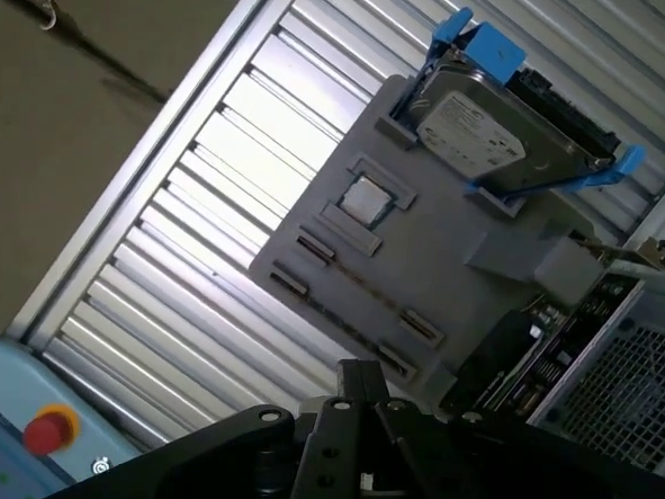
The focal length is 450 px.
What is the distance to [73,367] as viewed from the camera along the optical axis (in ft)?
1.24

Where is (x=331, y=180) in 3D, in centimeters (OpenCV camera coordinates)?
(-0.1, -5.6, 36.4)

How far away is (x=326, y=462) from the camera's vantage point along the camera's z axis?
0.09 meters

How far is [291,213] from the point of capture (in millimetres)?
366

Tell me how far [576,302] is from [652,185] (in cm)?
21.5

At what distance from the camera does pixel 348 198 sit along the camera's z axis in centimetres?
35.9

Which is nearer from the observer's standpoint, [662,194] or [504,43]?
[504,43]

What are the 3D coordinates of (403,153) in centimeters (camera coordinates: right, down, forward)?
(5.8, -7.8, 36.3)

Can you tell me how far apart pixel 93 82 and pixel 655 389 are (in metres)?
1.29

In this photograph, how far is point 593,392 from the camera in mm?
296

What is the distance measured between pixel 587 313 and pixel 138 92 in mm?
1147

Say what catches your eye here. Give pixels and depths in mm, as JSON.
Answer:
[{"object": "grey fixture tray", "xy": [440, 249], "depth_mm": 370}, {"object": "ram", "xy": [368, 295], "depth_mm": 371}]

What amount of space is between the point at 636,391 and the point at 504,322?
0.09 m

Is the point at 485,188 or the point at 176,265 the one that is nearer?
the point at 485,188

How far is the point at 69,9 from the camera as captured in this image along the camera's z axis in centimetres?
112.0

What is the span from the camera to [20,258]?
3.811ft

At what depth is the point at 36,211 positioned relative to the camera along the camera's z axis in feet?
3.78

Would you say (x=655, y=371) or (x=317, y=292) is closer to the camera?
(x=655, y=371)
